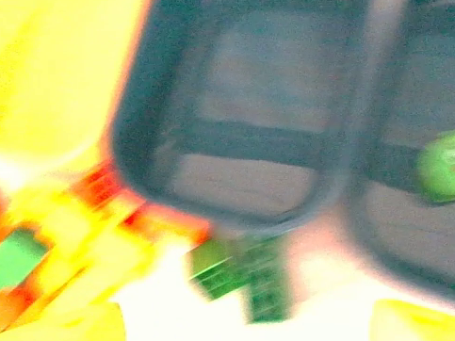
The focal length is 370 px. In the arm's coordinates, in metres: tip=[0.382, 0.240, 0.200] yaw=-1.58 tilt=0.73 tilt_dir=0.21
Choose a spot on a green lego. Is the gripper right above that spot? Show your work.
Green lego: at (8, 265)
Going straight down, the gripper lands at: (293, 291)
Offset right in the picture ≈ -0.220 m
Offset up in the picture ≈ 0.020 m
Picture right, in the arm's axes = (cos(yaw), sin(yaw)) = (cos(-1.58), sin(-1.58)) = (-0.009, -1.000)
Picture up, in the arm's axes = (-sin(yaw), cos(yaw)) = (1.000, -0.009)
Move = offset right * picture right + offset up * picture up = -0.220 * (-0.009, -1.000) + 0.020 * (1.000, -0.009) = (0.022, 0.220) m
Goal = tip + move = (0.382, 0.240) + (0.022, 0.220) = (0.404, 0.460) m
Distance to move = sqrt(0.022^2 + 0.220^2) = 0.221 m
Lined up (within 0.02 m)? 0.221 >= 0.02, so no
